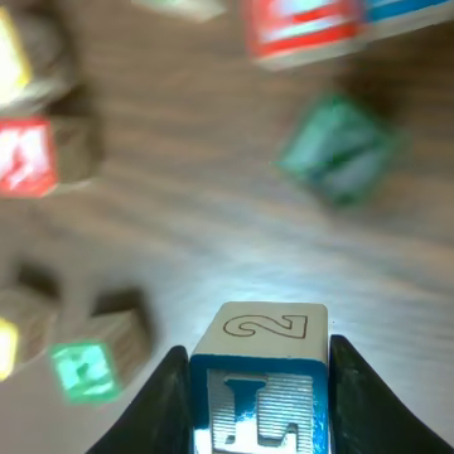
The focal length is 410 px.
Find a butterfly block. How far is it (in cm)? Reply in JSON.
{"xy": [40, 155], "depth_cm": 16.6}
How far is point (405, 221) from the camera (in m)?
0.163
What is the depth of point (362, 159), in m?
0.134
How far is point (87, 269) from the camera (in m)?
0.210
